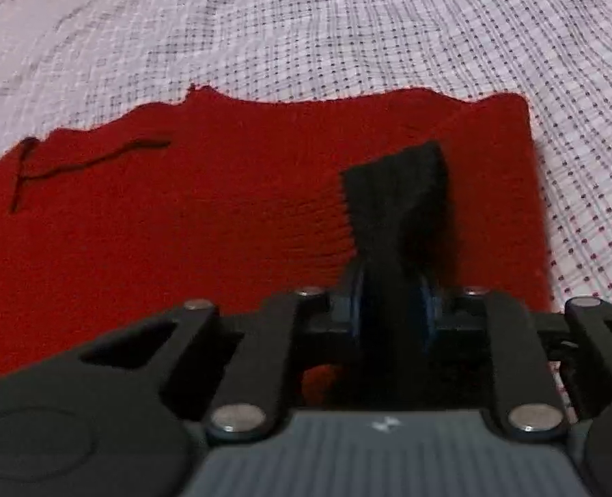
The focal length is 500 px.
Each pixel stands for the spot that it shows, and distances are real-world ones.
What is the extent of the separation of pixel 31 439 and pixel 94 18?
20.26 inches

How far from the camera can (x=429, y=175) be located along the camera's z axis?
0.502 ft

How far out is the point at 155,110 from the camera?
287mm

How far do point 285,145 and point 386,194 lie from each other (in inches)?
3.53

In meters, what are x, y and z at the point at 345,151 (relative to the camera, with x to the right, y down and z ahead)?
(0.016, -0.041, 0.211)

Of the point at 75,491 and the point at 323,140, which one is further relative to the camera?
the point at 323,140

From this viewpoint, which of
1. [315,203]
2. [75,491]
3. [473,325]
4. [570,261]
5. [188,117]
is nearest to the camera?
[75,491]

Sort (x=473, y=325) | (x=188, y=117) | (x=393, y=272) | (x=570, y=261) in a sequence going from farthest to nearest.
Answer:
(x=188, y=117), (x=570, y=261), (x=393, y=272), (x=473, y=325)

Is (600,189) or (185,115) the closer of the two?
(600,189)

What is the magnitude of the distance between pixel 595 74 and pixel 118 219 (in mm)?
229

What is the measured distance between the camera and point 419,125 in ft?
0.68

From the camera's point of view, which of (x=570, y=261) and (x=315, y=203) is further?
(x=315, y=203)

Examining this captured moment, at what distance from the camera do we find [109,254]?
0.21 meters

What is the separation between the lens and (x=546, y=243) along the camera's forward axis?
160mm

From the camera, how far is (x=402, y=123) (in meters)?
0.21

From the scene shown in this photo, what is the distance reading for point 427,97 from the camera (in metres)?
0.22

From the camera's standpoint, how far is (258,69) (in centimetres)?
28.6

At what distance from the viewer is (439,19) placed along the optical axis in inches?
10.56

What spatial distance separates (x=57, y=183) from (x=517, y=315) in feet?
0.90

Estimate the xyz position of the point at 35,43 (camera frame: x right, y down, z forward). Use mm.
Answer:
(-317, -211, 485)

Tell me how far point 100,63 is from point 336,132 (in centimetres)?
25.6

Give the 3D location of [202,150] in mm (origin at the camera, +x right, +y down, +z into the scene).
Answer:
(-52, -47, 248)

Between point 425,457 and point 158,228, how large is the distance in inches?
7.01
